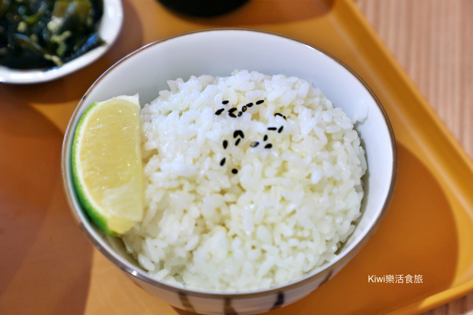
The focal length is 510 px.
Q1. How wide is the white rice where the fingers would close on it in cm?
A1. 9.2 cm.

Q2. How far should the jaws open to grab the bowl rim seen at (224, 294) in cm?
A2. 10.6 cm.

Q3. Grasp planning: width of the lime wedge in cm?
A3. 2.4 cm.

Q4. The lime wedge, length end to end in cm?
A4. 4.7 cm.

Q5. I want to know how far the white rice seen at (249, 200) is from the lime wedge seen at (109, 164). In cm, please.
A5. 5.1 cm.

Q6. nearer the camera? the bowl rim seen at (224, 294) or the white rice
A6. The bowl rim.

